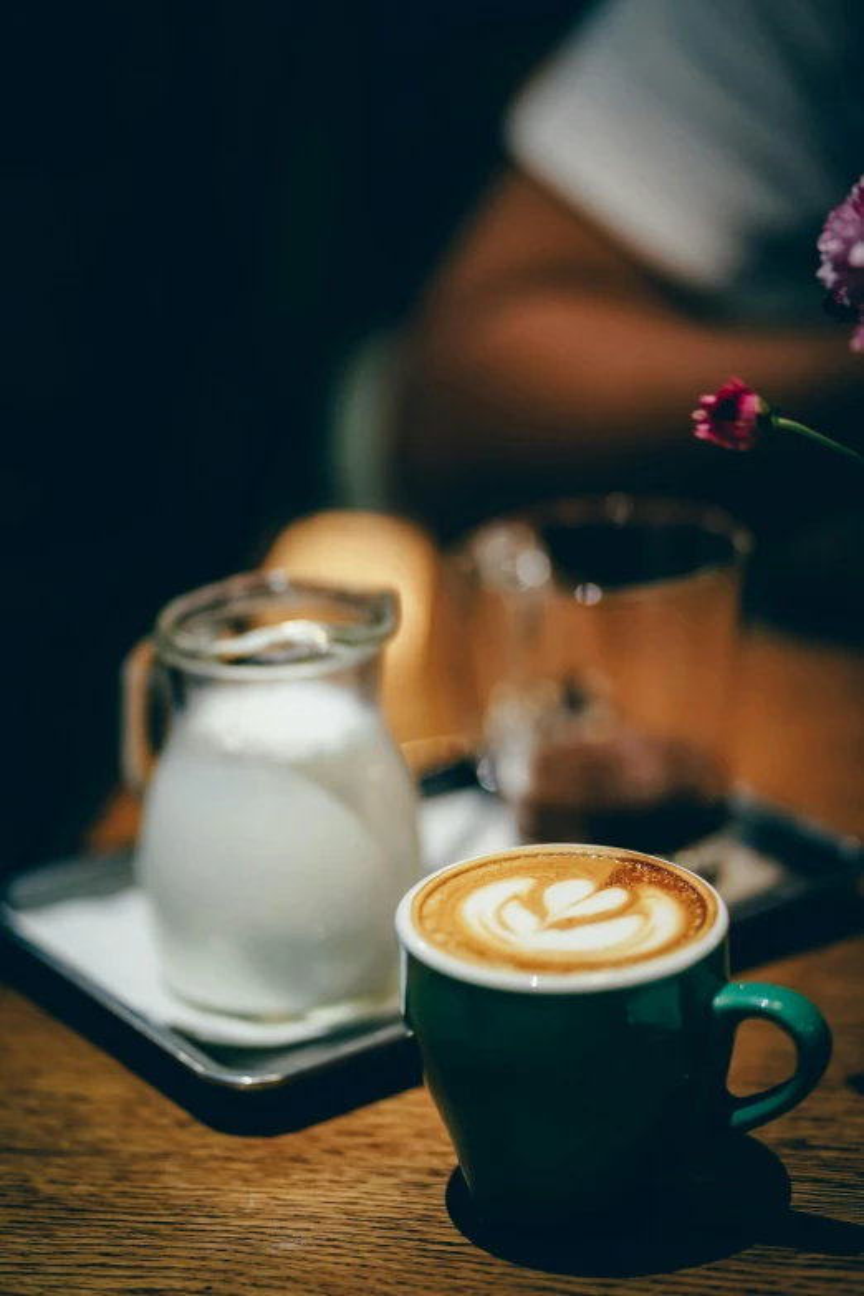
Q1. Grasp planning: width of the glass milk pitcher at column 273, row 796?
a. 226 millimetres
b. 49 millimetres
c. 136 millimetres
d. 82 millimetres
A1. d

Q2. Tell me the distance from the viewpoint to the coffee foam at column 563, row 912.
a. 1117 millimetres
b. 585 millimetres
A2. b

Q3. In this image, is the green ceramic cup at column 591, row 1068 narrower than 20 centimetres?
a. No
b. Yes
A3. b

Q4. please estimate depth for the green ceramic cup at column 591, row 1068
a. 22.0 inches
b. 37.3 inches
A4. a

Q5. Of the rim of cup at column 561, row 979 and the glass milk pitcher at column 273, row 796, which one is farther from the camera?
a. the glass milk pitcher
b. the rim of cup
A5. a

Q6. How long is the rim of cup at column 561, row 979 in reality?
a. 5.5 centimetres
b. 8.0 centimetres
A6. b

